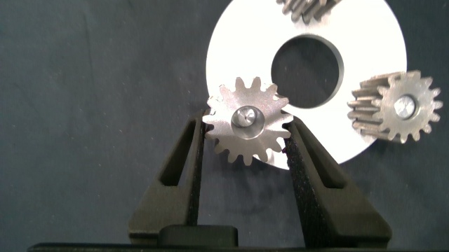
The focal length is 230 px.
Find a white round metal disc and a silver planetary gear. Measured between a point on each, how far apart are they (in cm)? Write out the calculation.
White round metal disc: pixel (358, 30), depth: about 15.2 cm
Silver planetary gear: pixel (247, 119), depth: about 11.2 cm
Gap across the image: about 10.0 cm
Depth gap = 15.2 - 11.2 = 4.0 cm
Total distance = sqrt(gap across the image^2 + depth gap^2) = sqrt(10.0^2 + 4.0^2) = 10.8 cm
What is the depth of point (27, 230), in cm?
16.8
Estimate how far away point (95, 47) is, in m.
0.16
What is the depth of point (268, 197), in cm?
17.0
